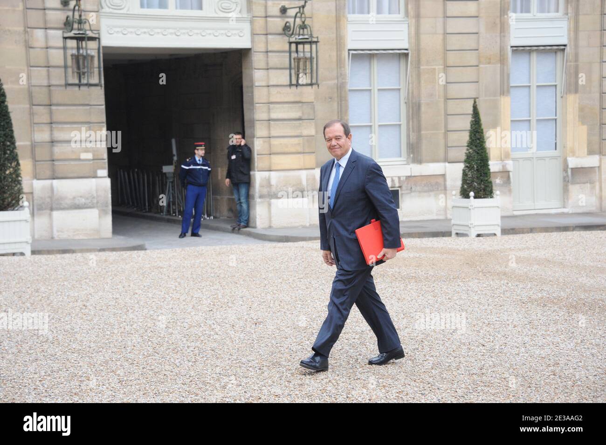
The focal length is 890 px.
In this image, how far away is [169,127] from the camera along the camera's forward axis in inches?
819

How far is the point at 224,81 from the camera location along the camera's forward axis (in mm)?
18578

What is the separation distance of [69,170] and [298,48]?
476 cm

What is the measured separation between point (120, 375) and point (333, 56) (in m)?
11.5

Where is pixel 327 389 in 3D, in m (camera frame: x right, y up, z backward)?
(0.17, -1.14, -6.12)

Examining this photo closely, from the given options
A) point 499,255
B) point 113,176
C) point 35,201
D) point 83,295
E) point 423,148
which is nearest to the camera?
point 83,295

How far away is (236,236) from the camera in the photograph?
16250mm

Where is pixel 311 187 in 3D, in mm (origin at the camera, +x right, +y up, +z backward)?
(163, 660, -16875)

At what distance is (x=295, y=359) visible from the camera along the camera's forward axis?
700cm

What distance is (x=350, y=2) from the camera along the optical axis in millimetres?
17406

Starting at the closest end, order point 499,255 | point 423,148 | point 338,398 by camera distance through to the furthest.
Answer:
1. point 338,398
2. point 499,255
3. point 423,148

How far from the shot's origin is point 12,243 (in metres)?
13.1

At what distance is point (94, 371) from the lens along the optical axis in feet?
21.9

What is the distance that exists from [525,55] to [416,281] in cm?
968

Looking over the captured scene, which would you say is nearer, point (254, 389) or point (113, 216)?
point (254, 389)

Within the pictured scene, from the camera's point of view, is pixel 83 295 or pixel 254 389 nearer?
pixel 254 389

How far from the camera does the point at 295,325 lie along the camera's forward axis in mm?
8219

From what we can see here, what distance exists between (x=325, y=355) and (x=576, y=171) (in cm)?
1362

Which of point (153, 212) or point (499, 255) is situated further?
point (153, 212)

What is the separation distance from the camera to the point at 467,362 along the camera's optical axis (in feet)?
22.3

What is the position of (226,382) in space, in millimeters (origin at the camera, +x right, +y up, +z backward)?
(-541, -1131, -6309)

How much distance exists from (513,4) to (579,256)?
784 centimetres

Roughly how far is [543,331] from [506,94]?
36.4 ft
